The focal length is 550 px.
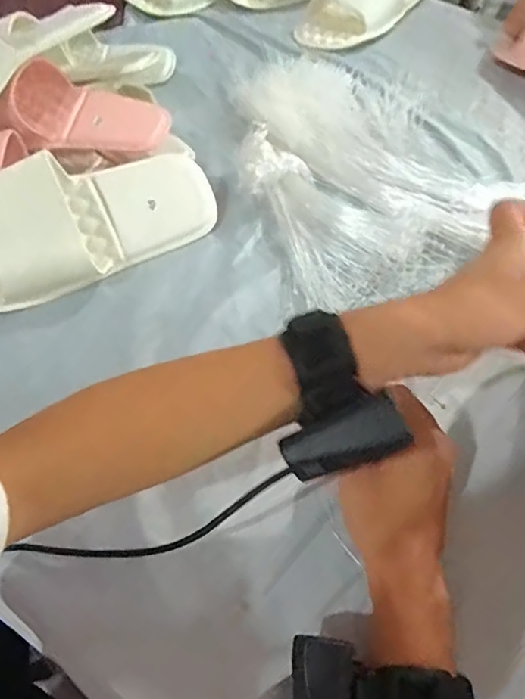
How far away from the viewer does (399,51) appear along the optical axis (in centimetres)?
78.6

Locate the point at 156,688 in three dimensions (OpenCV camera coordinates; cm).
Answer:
(-6.7, 21.5, 32.1)

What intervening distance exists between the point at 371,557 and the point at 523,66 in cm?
68.4

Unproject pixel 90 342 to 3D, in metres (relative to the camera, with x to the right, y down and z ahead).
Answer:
(-0.158, -0.005, 0.498)

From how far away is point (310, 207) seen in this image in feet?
1.88

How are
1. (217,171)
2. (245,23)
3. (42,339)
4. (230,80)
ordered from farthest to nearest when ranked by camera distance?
(245,23), (230,80), (217,171), (42,339)

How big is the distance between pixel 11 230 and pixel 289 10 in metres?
0.61

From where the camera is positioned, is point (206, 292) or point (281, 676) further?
point (206, 292)

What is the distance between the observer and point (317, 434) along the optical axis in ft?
1.00

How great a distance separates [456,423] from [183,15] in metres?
0.75

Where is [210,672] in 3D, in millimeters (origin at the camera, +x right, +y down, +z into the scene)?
(-33, 207, 327)

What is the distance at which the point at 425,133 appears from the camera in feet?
2.22

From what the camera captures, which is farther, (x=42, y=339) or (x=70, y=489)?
(x=42, y=339)

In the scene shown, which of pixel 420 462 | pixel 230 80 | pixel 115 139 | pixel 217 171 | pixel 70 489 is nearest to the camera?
pixel 70 489

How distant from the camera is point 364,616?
0.34 metres

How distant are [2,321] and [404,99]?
0.54 metres

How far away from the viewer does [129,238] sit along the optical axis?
21.13 inches

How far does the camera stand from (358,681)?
0.29 metres

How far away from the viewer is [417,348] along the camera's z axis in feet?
1.03

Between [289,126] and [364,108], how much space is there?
0.345ft

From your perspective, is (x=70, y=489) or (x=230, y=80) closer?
(x=70, y=489)

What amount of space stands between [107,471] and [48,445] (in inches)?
1.44

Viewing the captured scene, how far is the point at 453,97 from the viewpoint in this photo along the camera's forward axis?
734 mm
